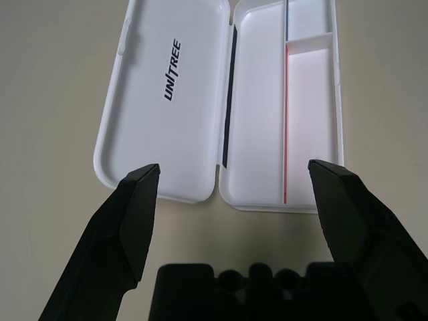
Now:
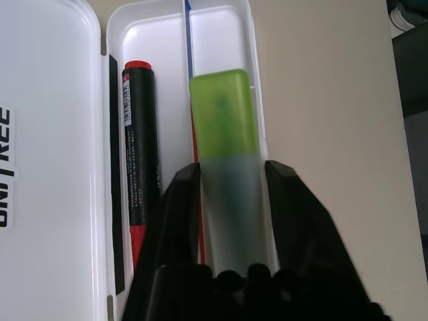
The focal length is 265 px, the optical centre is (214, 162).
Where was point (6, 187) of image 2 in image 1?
[173, 80]
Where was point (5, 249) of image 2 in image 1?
[168, 111]
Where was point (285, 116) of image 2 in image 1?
[355, 57]
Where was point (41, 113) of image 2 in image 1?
[194, 49]
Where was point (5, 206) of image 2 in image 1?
[172, 90]
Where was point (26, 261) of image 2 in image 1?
[176, 123]
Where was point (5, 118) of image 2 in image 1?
[178, 46]
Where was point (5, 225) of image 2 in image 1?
[170, 99]
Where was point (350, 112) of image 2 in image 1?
[409, 51]
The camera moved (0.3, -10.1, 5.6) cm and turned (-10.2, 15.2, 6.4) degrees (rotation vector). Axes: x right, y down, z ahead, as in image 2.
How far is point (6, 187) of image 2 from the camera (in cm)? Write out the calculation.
In image 1: (173, 80)
Lens distortion: small
With the camera's turn undone = (173, 80) rotated by (10.2, -15.2, -6.4) degrees = (76, 25)
Disparity in y = 25 - 187 = -162 px
Pixels from centre = 25 - 162 = -137 px
Depth = (focal length * move down - pixels from centre * move ahead) / disparity = (265 * (-10.1) - (-137) * 5.6) / (-162) = (-2676.5 - (-767.2)) / (-162) = -1909.3 / (-162) = 11.8 cm
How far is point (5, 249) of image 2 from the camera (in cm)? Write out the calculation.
In image 1: (168, 111)
Lens distortion: small
With the camera's turn undone = (168, 111) rotated by (10.2, -15.2, -6.4) degrees = (76, 63)
Disparity in y = 63 - 249 = -186 px
Pixels from centre = 63 - 162 = -99 px
Depth = (focal length * move down - pixels from centre * move ahead) / disparity = (265 * (-10.1) - (-99) * 5.6) / (-186) = (-2676.5 - (-554.4)) / (-186) = -2122.1 / (-186) = 11.4 cm
